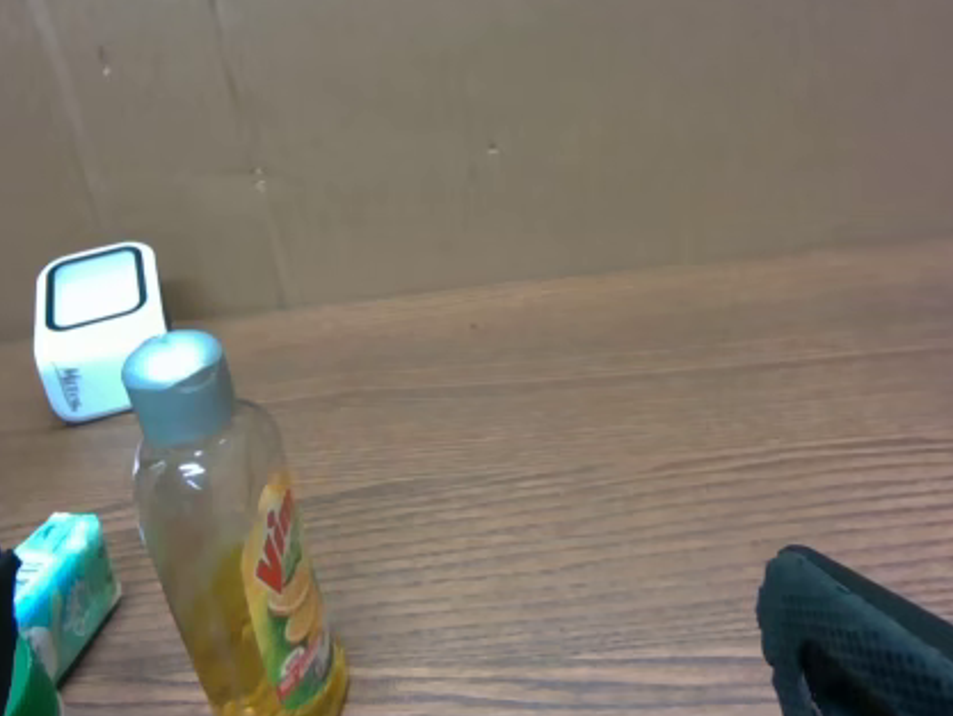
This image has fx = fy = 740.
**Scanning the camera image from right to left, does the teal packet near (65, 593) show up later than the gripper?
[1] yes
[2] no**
[1] yes

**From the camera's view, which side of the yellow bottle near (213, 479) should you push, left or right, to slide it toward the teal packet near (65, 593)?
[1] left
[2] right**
[2] right

